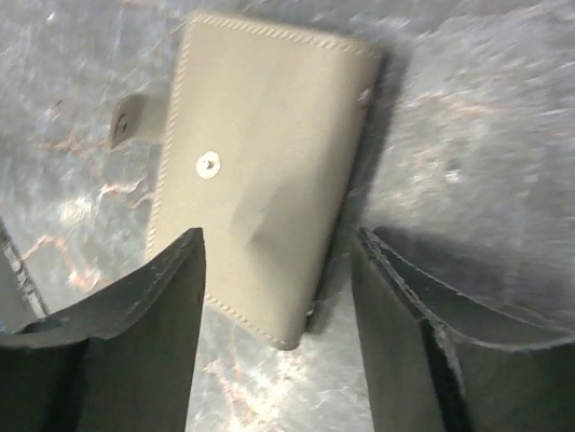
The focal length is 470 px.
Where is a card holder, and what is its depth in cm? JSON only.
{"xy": [274, 80], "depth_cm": 14.9}
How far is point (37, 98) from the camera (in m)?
0.30
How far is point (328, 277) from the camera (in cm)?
16.2
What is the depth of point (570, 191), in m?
0.12
